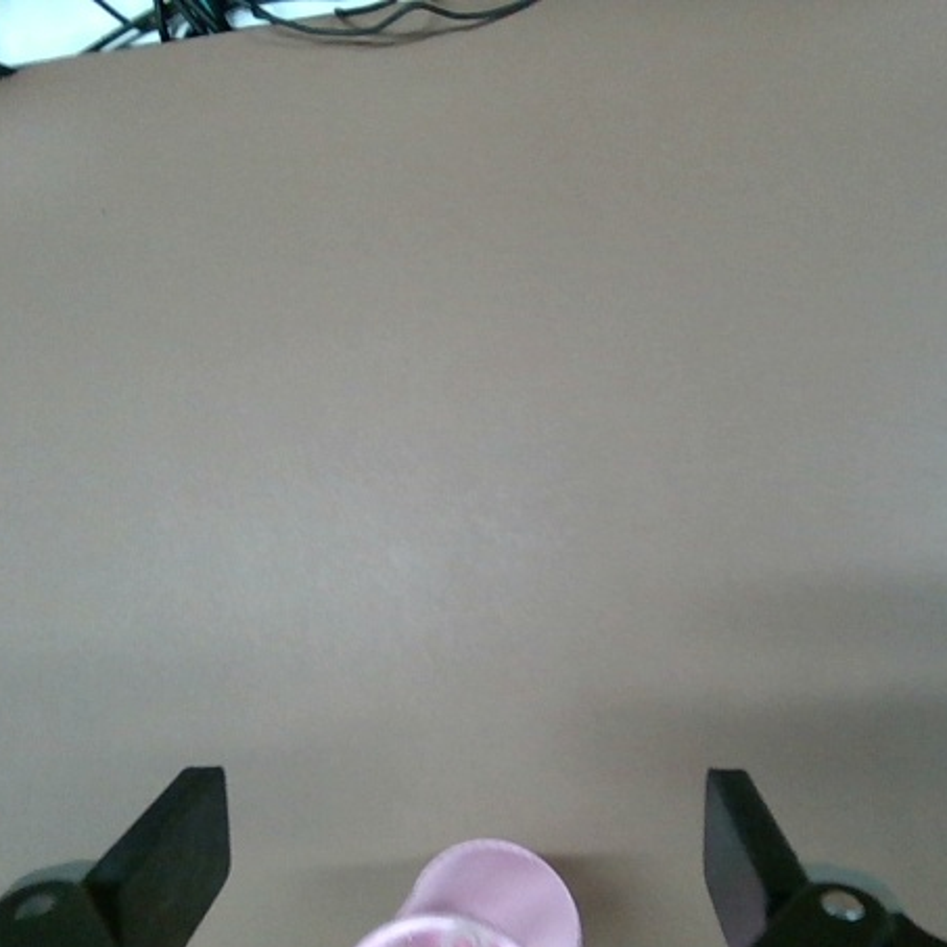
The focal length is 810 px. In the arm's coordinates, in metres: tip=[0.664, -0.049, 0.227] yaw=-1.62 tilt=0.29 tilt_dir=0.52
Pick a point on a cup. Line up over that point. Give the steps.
Cup: at (509, 904)
Going straight down, the gripper lands at: (575, 713)
Offset right in the image ≈ -0.025 m
Offset up in the image ≈ -0.071 m
Image right, in the arm's axes = (cos(yaw), sin(yaw)) = (cos(-1.62), sin(-1.62)) = (-0.049, -0.999)
Image up, in the arm's axes = (-sin(yaw), cos(yaw)) = (0.999, -0.049)
Move = offset right × image right + offset up × image up = -0.025 × (-0.049, -0.999) + (-0.071) × (0.999, -0.049) = (-0.070, 0.028) m
Target = tip + move = (0.664, -0.049) + (-0.070, 0.028) = (0.594, -0.021) m
Length of the move = √((-0.070)² + 0.028²) = 0.075 m
Lined up before moving (within 0.02 m)? 0.075 ≥ 0.02, so no
